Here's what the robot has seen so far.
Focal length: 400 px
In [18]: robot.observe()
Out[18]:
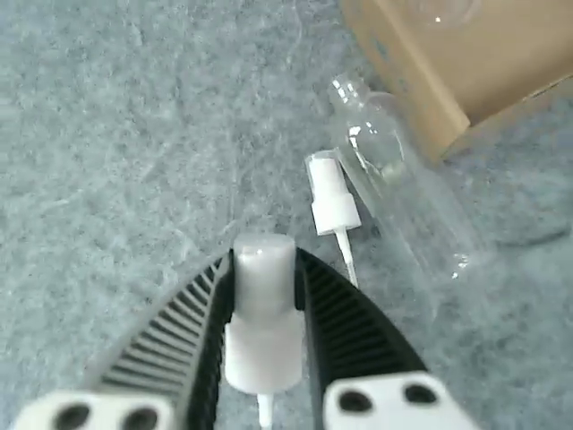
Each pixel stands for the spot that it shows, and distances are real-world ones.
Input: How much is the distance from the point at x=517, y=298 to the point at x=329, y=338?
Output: Around 153 millimetres.
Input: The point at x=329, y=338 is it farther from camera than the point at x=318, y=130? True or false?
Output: false
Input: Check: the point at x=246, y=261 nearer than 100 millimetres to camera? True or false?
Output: false
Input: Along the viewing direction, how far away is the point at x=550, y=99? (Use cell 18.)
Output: Depth: 213 millimetres.
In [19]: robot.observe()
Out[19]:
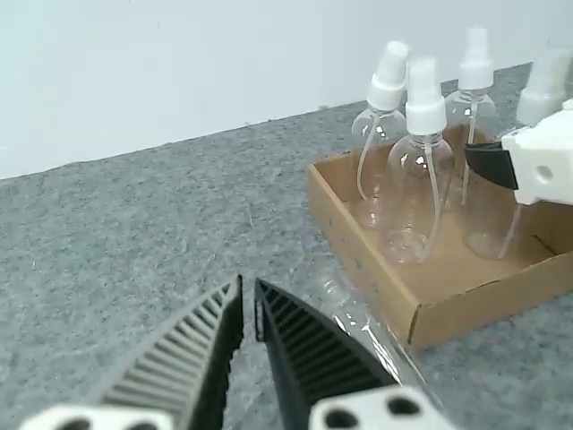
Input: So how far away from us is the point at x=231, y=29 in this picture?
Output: Somewhere near 512 millimetres.
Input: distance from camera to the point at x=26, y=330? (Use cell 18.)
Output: It's roughly 257 millimetres from the lens.
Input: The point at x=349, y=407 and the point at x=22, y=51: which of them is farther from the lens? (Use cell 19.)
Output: The point at x=22, y=51 is further away.
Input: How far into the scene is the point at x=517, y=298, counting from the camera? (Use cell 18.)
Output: 205 millimetres or so.
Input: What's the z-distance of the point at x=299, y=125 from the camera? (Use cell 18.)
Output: Roughly 246 millimetres from the viewpoint.
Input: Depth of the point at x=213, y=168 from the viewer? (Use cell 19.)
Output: Looks like 504 millimetres.
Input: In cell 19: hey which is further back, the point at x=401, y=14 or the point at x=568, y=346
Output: The point at x=401, y=14 is the farther one.
